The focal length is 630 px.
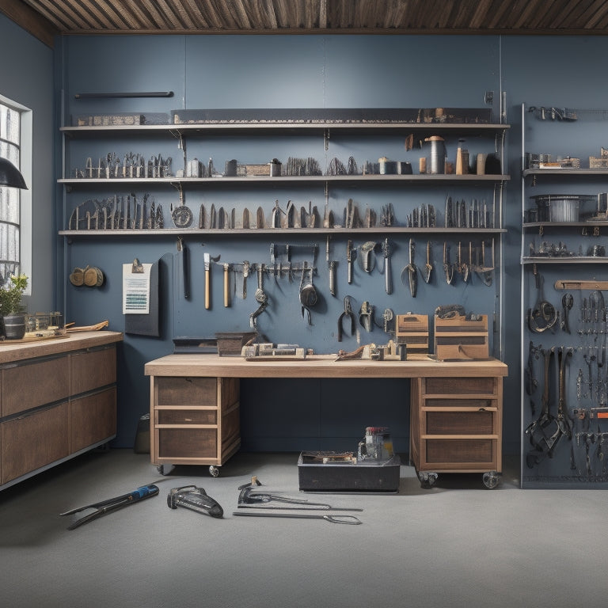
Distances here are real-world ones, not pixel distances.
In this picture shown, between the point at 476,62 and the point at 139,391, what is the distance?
4026 mm

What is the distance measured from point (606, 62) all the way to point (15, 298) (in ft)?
16.5

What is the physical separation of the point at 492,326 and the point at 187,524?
118 inches

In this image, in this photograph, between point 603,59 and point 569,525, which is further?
point 603,59

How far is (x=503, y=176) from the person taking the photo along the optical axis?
501 centimetres

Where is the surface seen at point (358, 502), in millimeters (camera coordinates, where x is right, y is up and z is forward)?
(353, -1292, 4094)

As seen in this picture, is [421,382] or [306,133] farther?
[306,133]

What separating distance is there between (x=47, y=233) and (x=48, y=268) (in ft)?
0.97

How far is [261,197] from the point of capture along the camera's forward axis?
5367 millimetres

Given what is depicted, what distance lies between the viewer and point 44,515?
3.82m

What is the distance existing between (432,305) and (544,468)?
153 cm

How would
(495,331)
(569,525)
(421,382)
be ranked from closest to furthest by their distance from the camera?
(569,525) < (421,382) < (495,331)

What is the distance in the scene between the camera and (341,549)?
3.32 metres

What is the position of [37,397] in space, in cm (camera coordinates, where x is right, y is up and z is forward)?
(-179, -63, 421)

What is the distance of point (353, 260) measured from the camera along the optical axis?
210 inches

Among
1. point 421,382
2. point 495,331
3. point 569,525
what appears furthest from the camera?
point 495,331

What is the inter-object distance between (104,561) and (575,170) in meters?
4.15

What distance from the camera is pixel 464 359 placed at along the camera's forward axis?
4.72 metres

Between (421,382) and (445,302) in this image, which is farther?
(445,302)

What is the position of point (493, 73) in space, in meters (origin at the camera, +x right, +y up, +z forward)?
(1.59, 1.94, 5.28)

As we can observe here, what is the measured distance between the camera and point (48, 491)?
4.31 metres

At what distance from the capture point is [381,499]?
4168 millimetres

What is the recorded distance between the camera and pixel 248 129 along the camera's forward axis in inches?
203
